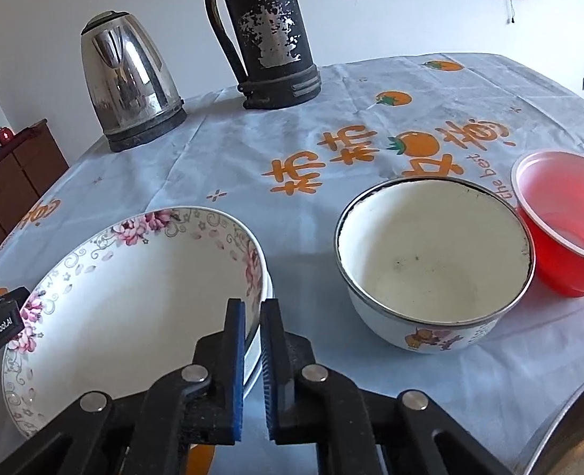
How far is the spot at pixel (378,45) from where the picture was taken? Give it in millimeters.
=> 1512
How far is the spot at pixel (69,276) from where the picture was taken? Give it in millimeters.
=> 190
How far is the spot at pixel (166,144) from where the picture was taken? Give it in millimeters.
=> 463
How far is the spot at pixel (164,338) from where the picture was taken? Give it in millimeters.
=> 182
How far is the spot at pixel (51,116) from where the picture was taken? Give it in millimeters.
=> 1770
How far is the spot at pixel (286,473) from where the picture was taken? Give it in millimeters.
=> 123
